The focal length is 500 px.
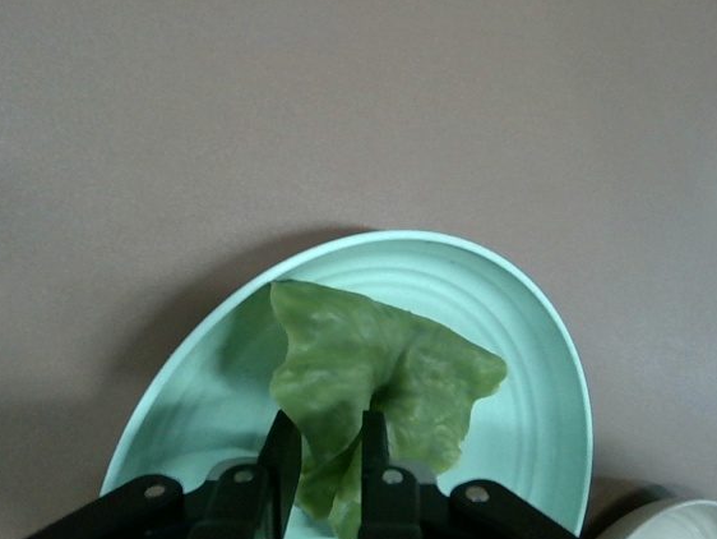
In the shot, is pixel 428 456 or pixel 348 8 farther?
pixel 348 8

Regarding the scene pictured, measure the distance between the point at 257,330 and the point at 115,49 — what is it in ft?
0.323

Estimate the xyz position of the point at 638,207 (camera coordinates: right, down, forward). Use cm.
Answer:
(15.3, -3.4, 26.7)

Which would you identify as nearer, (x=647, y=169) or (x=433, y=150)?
(x=433, y=150)

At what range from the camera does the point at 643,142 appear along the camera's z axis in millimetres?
267

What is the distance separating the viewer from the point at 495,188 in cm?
22.1

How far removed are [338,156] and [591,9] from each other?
161mm

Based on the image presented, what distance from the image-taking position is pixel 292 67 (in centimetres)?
17.7

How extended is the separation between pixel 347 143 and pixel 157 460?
12.6cm

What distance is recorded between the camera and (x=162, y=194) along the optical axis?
0.160 metres

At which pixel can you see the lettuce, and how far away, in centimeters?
[371,383], 15.0 centimeters

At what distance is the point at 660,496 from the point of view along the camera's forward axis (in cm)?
29.2

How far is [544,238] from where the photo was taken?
0.237 metres

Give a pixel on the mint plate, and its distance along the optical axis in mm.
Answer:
(537, 378), 222 mm

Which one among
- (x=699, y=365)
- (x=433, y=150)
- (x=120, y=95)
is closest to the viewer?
(x=120, y=95)

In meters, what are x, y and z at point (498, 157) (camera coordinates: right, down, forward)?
(0.063, -0.050, 0.221)

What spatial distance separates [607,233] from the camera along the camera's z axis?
257 mm

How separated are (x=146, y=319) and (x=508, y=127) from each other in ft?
0.560

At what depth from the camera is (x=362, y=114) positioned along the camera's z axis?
19.0cm
